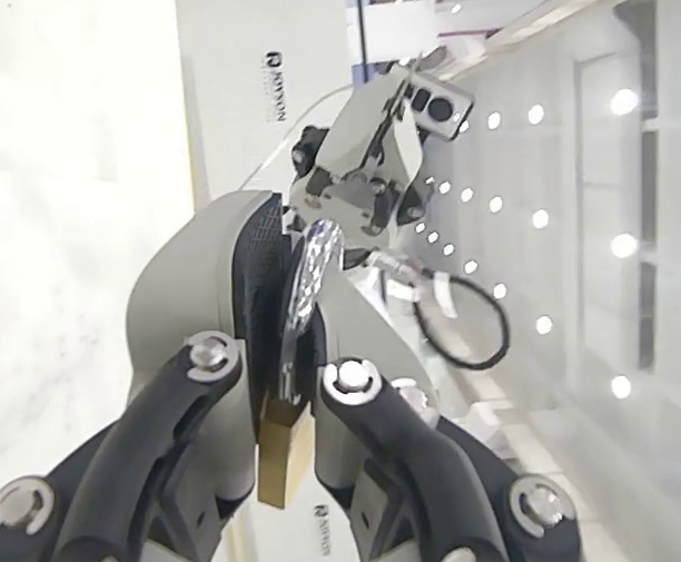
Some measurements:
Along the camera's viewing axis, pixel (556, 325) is 621.7 cm out.
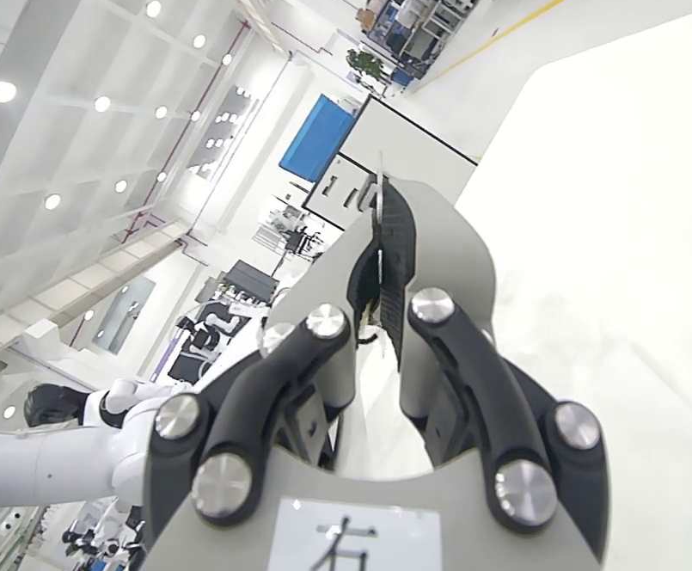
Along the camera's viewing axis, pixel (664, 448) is 22.2 cm out.
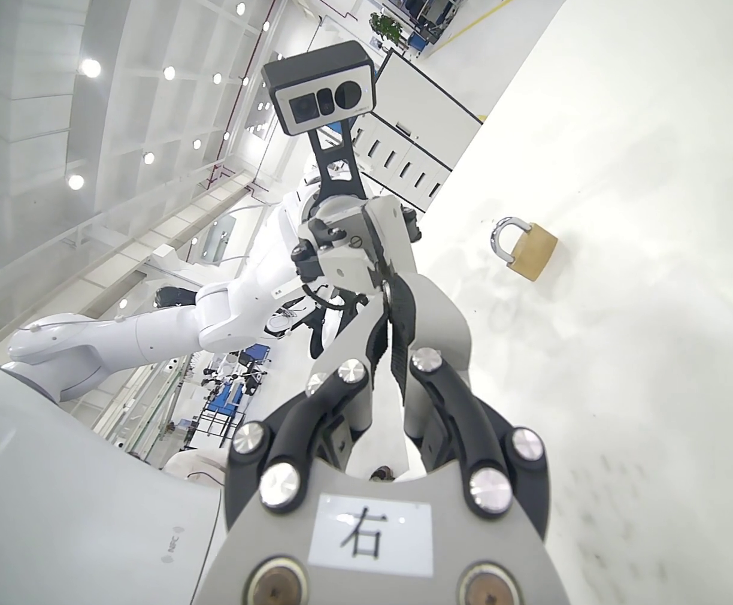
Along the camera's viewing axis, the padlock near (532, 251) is 24.5 cm out.
